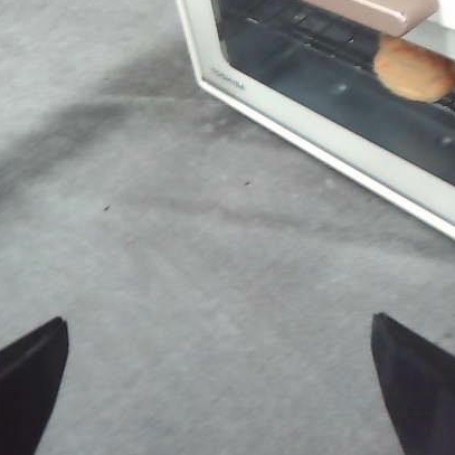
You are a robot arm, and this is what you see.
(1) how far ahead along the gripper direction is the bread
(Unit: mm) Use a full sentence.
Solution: Looking down the gripper's axis, the fingertips are behind the bread by 203 mm.
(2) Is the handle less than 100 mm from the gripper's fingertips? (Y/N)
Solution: N
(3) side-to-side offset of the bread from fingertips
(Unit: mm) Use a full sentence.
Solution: The side-to-side move that centers the gripper on the bread is 115 mm to the right.
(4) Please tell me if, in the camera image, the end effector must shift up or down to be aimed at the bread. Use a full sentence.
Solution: As shown by the wrist cam, the gripper reaches the bread in aim by moving up.
